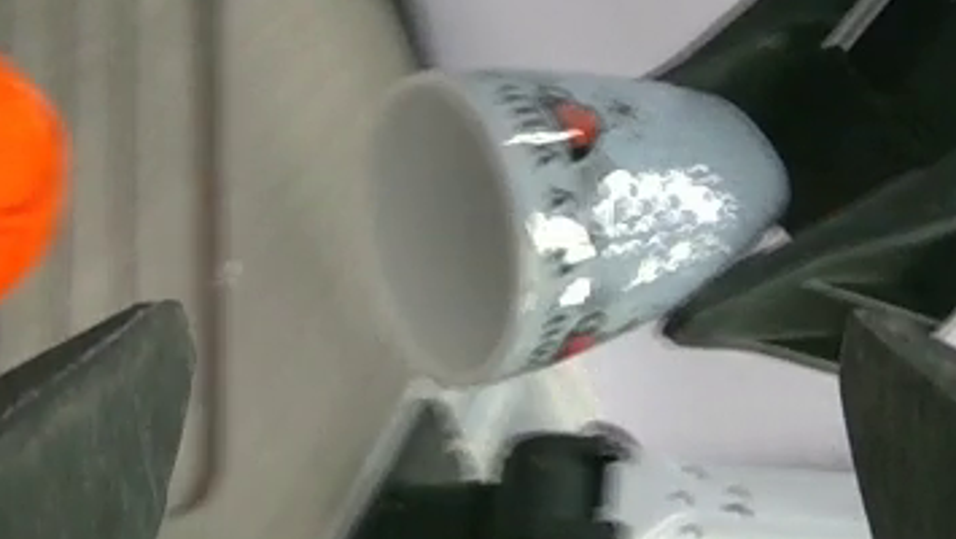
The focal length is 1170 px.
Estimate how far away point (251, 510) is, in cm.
58.4
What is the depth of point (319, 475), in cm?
63.8
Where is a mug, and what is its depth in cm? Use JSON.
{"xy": [574, 189], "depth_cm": 23.6}
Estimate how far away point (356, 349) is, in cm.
69.6
